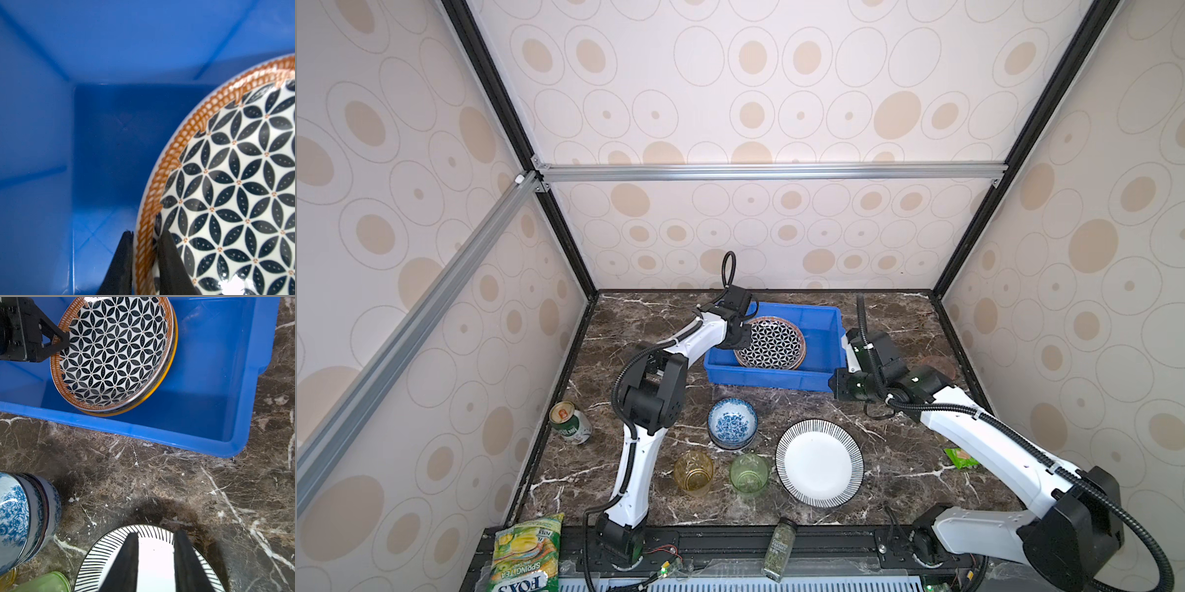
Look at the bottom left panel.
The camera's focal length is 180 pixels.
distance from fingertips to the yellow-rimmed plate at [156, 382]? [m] 0.188 m
